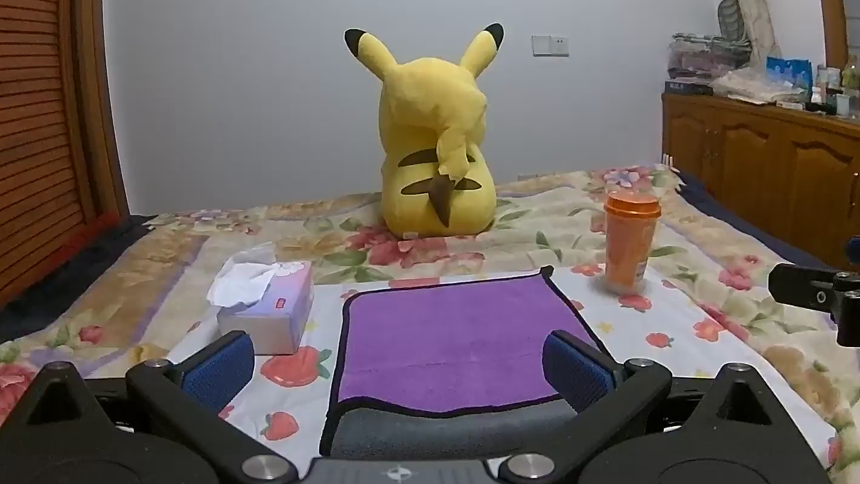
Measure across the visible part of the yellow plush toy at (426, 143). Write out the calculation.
Physical size ≈ 35.1 cm
Edge pixels: (424, 57), (429, 236)
Apparent size = √((429 − 424)² + (236 − 57)²) = 179 px
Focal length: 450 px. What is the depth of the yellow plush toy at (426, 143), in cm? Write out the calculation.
Distance = focal length × physical size ÷ apparent size = 450 × 35.1 ÷ 179 = 88.2 cm
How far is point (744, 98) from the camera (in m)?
1.265
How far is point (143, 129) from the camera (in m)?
1.734
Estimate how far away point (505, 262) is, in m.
0.748
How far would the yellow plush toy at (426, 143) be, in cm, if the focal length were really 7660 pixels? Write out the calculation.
Distance = focal length × physical size ÷ apparent size = 7660 × 35.1 ÷ 179 = 1502.0 cm
